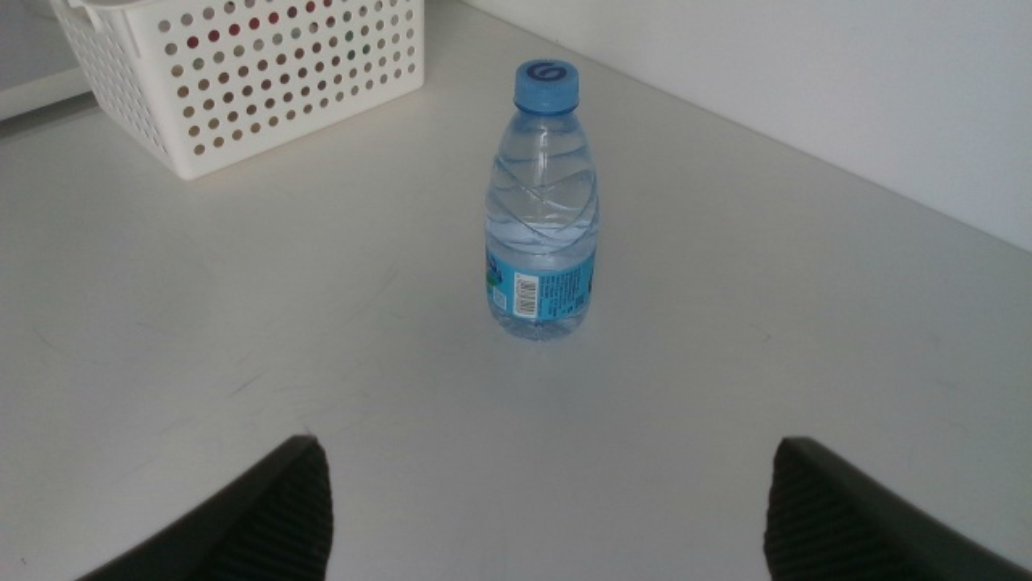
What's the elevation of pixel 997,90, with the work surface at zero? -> Relative to the work surface, the height of pixel 997,90 is 9.3 cm.
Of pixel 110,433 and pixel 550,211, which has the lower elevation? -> Of pixel 110,433 and pixel 550,211, pixel 110,433 is lower.
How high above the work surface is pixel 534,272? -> Pixel 534,272 is 5.8 cm above the work surface.
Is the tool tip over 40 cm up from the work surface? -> No
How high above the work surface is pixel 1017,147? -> Pixel 1017,147 is 6.0 cm above the work surface.
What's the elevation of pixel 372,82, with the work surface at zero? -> Relative to the work surface, the height of pixel 372,82 is 2.2 cm.
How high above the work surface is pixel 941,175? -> Pixel 941,175 is 1.7 cm above the work surface.
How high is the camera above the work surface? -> The lens's height over the work surface is 33.5 cm.
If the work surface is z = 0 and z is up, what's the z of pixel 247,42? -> Pixel 247,42 is 9.8 cm above the work surface.
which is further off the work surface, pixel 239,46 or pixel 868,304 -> The one that's higher is pixel 239,46.
